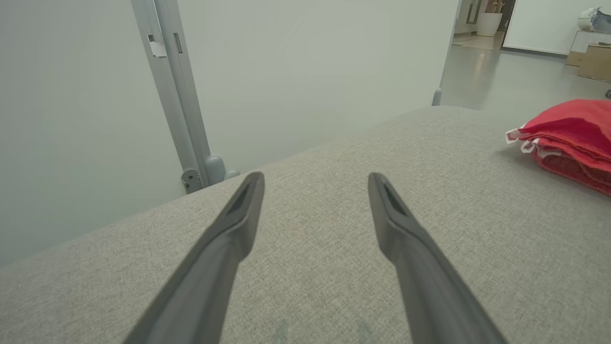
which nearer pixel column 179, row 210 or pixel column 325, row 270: pixel column 325, row 270
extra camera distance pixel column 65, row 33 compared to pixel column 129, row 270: 17.0 cm
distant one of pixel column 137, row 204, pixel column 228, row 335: pixel column 137, row 204
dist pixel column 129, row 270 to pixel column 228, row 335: 9.9 cm
